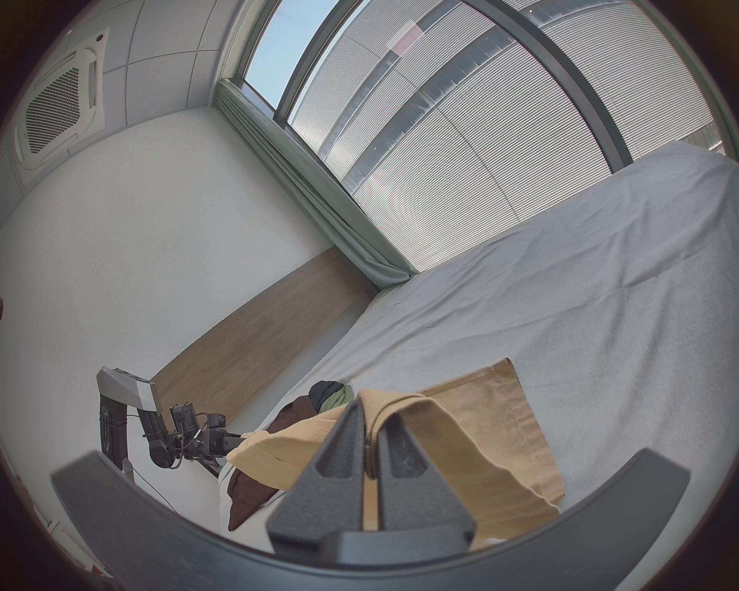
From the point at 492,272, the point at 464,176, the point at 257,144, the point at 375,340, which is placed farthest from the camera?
the point at 257,144

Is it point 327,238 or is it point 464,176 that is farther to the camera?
point 327,238

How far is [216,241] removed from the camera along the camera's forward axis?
0.955m

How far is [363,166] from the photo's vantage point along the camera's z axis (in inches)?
44.33

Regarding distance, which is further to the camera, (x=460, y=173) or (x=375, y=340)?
(x=460, y=173)

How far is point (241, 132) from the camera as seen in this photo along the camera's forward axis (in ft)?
3.808

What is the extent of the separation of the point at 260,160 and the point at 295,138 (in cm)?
34.9

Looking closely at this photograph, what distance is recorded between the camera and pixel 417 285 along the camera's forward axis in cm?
100.9

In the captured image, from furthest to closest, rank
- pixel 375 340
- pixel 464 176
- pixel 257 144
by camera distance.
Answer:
1. pixel 257 144
2. pixel 464 176
3. pixel 375 340

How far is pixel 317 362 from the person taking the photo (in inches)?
41.51

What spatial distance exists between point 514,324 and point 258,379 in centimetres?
102.3

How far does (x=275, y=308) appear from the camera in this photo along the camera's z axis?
103.0cm

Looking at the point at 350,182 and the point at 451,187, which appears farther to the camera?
the point at 350,182

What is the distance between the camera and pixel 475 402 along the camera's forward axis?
10.39 inches

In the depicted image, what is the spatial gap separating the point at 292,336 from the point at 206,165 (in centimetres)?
136.3

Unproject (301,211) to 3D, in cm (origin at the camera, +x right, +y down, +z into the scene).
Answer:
(-49.3, -62.5, 136.3)

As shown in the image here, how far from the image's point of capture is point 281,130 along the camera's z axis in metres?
1.052

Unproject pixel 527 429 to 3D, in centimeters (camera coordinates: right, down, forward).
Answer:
(19.4, 16.2, 17.2)

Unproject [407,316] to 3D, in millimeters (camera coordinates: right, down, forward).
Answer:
(149, 78, 752)

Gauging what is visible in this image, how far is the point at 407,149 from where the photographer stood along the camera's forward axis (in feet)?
3.064

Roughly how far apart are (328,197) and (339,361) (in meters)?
0.977

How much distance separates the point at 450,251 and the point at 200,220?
59.56 inches

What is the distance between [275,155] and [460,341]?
1.557 meters
